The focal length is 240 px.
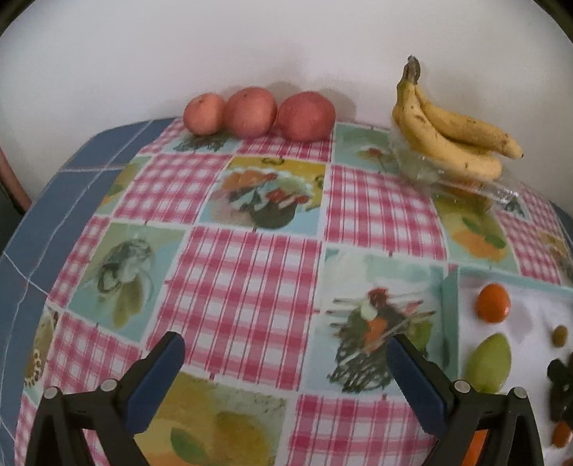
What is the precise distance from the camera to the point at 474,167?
0.21m

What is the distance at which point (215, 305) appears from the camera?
177mm

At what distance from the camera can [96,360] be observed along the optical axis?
14.0 cm

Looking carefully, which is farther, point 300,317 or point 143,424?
point 300,317

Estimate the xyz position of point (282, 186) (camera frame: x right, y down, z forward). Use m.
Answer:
(-0.004, -0.050, 0.255)

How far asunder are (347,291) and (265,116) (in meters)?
0.25

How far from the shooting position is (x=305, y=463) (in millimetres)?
104

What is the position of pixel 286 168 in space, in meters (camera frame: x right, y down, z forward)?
(0.000, -0.075, 0.275)

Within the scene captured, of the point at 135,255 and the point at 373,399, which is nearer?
the point at 373,399

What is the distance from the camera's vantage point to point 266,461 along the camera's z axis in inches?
4.12

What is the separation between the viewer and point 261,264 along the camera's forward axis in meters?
0.20

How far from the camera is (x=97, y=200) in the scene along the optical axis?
26.6 centimetres

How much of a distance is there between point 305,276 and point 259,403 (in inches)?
4.09

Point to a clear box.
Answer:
[460, 182]

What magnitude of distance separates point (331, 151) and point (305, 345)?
0.813ft

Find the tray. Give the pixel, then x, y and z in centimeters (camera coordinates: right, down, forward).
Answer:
[450,320], at (12.7, 6.3, 14.6)

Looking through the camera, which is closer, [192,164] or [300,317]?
[300,317]

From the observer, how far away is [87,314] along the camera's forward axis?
0.17 metres

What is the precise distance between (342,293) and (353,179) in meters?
0.14
